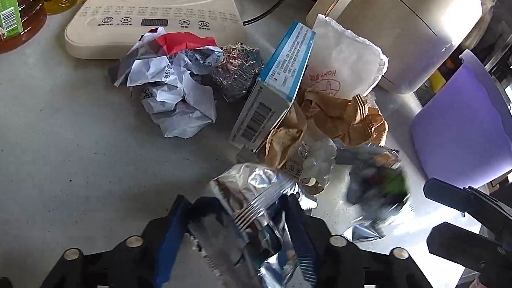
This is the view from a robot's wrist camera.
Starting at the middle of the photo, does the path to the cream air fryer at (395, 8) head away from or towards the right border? towards
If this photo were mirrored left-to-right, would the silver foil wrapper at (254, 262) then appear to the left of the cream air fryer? no
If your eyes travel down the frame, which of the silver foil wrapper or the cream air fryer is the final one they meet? the silver foil wrapper
